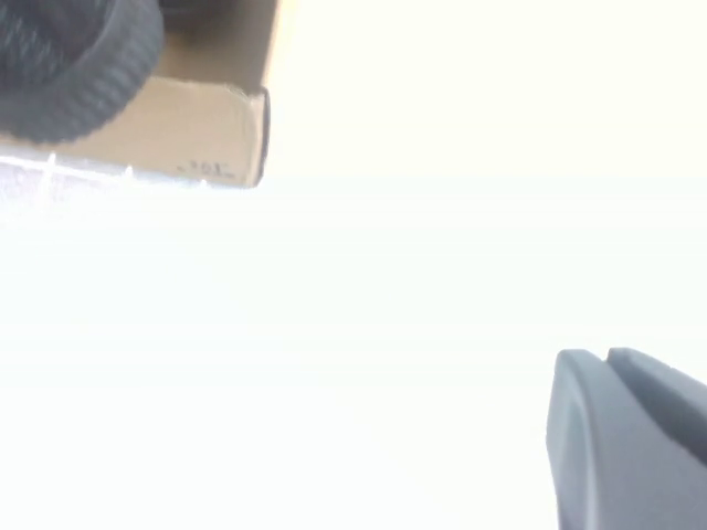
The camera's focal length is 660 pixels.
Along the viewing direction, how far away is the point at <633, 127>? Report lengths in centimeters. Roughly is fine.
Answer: 51
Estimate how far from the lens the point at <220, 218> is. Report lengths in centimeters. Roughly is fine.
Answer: 44
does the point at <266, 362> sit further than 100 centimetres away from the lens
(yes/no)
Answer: No
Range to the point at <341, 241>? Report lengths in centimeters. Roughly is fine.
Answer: 45
